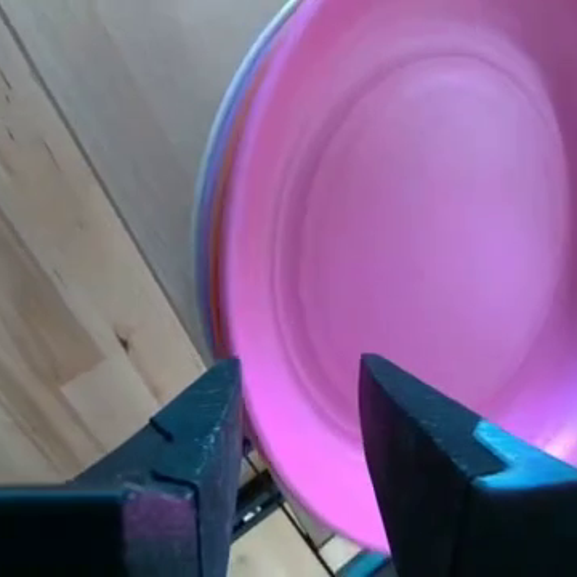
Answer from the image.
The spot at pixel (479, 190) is 7 inches above the tabletop.
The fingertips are 9 inches off the tabletop.
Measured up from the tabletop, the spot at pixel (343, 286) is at 7 inches.
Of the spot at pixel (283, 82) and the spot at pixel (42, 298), the spot at pixel (283, 82) is higher.
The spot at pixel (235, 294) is 8 inches above the tabletop.
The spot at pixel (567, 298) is 7 inches above the tabletop.
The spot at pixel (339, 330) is 7 inches above the tabletop.
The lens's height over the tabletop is 13 inches.
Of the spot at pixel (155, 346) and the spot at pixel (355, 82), the spot at pixel (355, 82) is higher.
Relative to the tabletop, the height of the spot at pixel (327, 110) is 7 inches.
